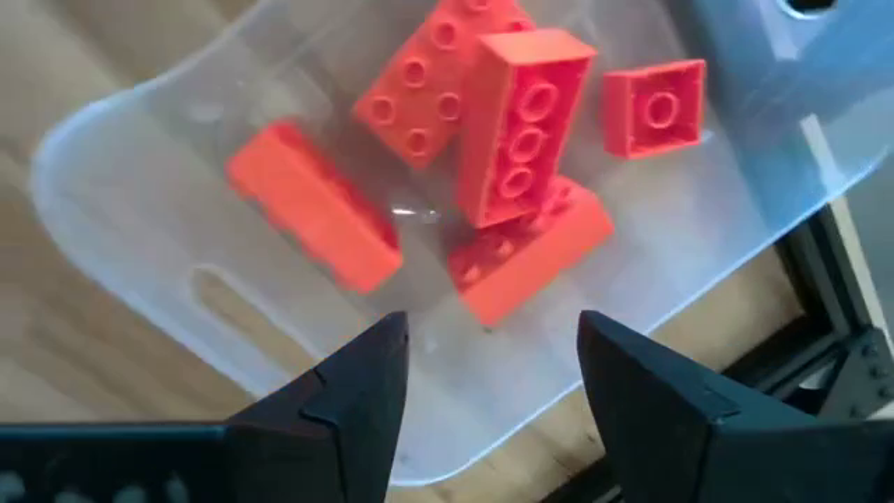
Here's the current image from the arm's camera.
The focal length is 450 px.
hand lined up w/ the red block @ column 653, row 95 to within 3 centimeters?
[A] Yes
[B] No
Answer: [B] No
